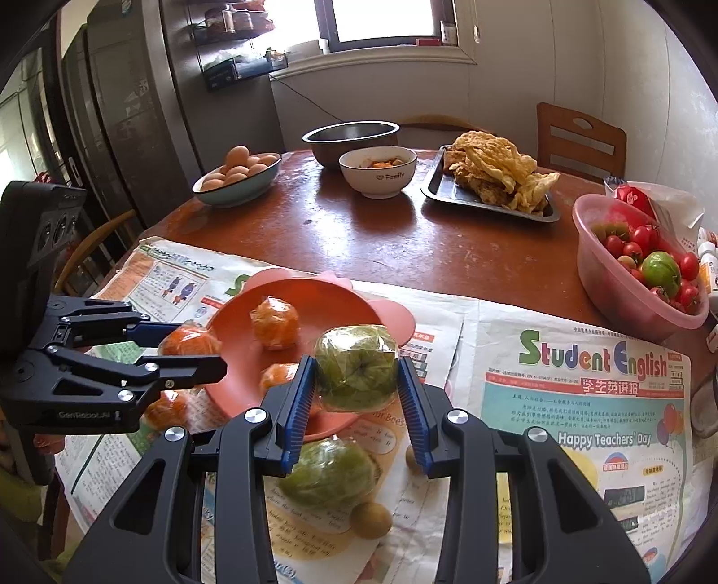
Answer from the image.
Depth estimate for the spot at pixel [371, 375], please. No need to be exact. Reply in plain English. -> Roughly 10 cm.
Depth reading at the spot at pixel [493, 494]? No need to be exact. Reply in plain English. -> Estimated at 5 cm.
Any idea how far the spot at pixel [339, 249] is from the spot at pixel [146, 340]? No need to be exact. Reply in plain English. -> Around 22 cm, point to point.
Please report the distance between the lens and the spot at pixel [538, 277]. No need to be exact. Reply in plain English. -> Somewhere near 24 cm.
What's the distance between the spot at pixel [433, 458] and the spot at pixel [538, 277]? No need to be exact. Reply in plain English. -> My estimate is 25 cm.
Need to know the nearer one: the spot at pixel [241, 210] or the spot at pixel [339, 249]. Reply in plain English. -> The spot at pixel [339, 249] is closest.
